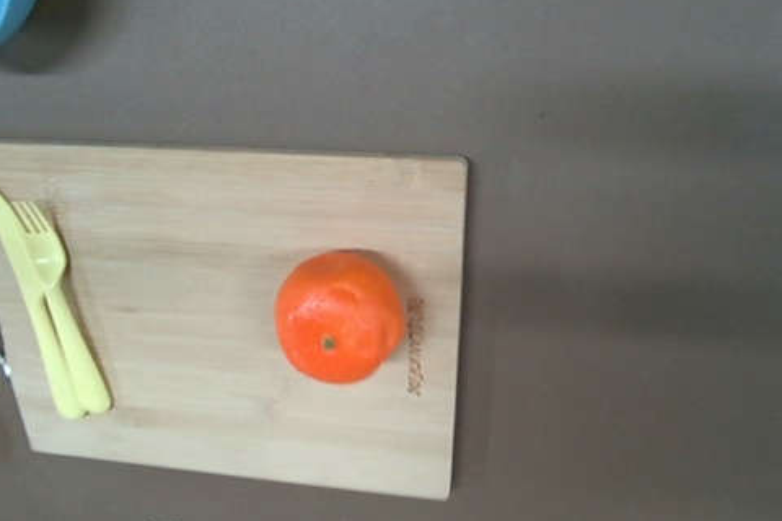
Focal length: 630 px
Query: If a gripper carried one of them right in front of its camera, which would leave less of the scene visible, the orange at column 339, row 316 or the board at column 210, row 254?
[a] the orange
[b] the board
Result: [b] the board
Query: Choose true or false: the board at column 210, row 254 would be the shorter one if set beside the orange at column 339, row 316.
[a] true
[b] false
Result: [b] false
